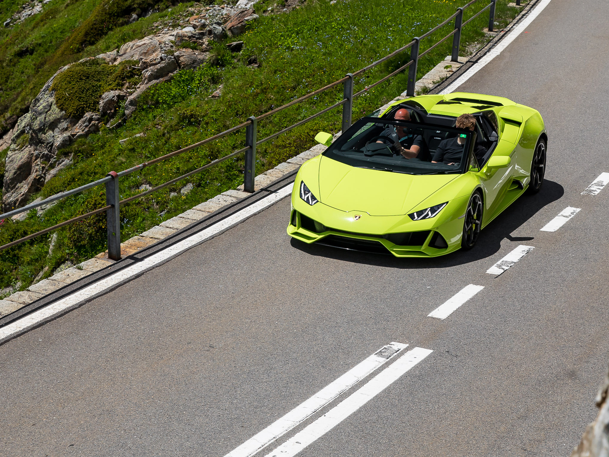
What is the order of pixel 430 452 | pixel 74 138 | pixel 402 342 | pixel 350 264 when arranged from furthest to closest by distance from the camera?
pixel 74 138, pixel 350 264, pixel 402 342, pixel 430 452

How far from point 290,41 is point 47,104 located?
16.8 ft

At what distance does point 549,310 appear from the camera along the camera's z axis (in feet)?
29.8

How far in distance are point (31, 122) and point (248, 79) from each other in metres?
5.18

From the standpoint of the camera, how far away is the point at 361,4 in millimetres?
21115

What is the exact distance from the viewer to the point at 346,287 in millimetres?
9588

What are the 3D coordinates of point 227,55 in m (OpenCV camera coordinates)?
(-1.56, -3.50, 19.71)

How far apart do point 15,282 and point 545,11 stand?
41.1ft

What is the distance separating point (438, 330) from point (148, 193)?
5.23 meters

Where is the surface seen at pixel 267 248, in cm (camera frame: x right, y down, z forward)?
(-40, 22, 1059)

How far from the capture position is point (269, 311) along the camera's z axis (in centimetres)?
911

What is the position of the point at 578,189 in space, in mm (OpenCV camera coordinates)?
(3399, -482, 12033)

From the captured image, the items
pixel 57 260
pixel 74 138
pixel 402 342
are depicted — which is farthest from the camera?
pixel 74 138

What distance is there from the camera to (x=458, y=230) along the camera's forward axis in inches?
396

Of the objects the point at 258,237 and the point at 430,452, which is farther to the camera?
the point at 258,237

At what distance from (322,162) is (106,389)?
4.06m

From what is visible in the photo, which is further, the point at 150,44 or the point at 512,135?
the point at 150,44

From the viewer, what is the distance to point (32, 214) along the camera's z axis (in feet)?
51.8

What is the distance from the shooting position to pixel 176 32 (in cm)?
2082

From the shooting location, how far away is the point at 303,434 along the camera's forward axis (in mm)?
7207

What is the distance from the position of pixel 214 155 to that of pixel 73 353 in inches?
263

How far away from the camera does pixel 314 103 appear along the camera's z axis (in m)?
16.1

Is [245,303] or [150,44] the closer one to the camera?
[245,303]
